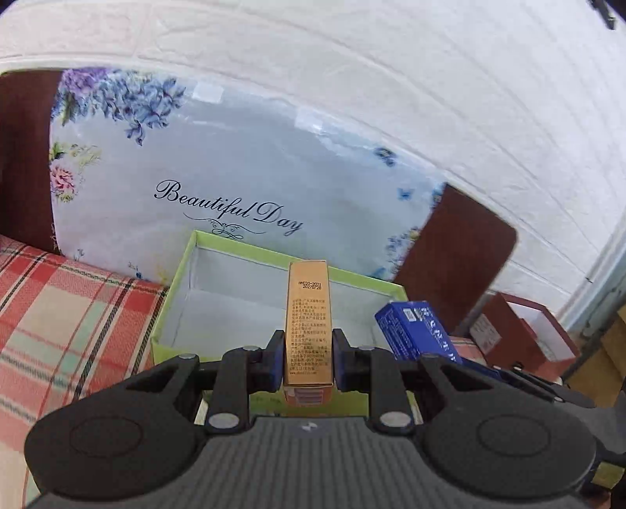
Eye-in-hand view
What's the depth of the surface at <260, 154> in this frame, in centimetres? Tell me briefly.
Relative to the camera, the surface at <260, 154> sits at a depth of 28.1 centimetres.

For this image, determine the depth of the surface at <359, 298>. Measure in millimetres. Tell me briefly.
Seen from the camera, the surface at <359, 298> lies at a depth of 391 millimetres.

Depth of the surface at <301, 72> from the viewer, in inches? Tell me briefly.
The depth of the surface at <301, 72> is 10.0 inches.

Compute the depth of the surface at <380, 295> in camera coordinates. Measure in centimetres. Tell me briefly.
From where the picture was taken, the surface at <380, 295> is about 39.0 centimetres away.

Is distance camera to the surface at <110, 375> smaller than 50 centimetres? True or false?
True.

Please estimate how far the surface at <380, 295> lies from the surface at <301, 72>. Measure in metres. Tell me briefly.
The distance of the surface at <380, 295> from the surface at <301, 72> is about 0.297 metres.

